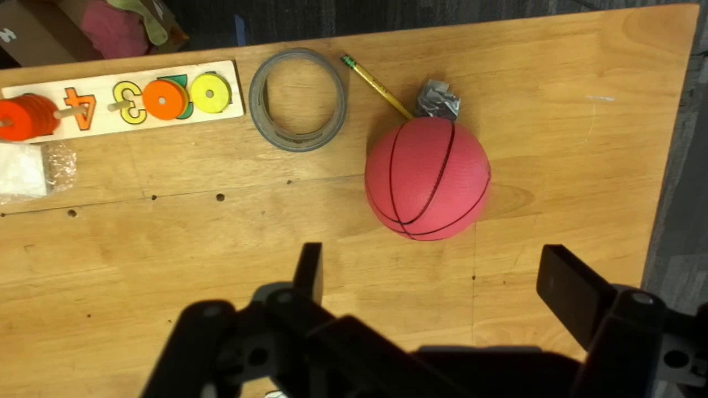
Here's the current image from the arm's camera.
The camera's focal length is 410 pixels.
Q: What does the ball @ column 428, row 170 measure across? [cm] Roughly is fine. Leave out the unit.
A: 11
